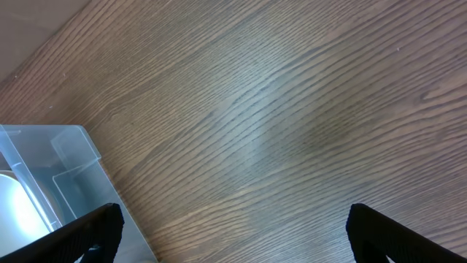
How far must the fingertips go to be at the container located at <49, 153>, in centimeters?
35.2 cm

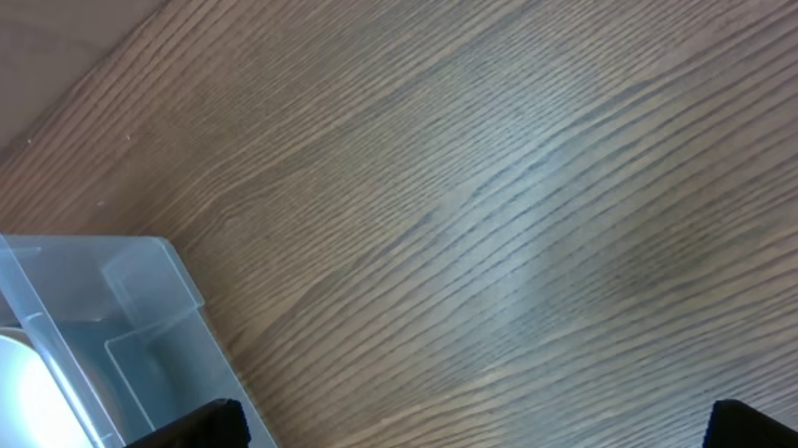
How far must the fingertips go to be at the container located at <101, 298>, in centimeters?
37.5 cm

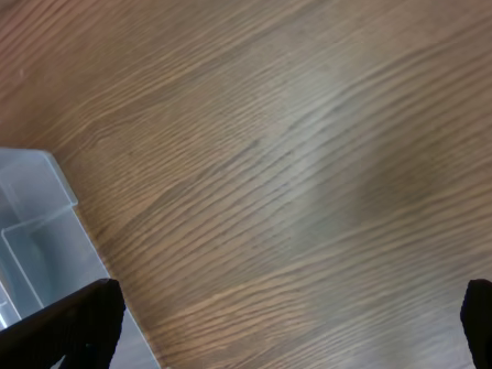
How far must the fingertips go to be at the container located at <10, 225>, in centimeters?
37.6 cm

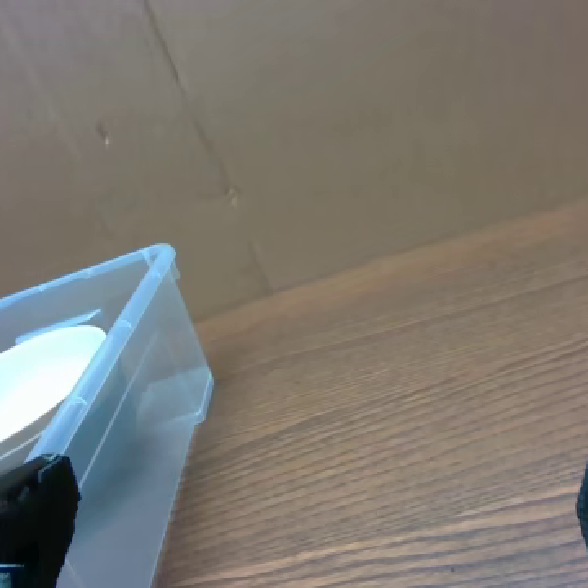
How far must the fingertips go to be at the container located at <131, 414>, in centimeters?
27.2 cm

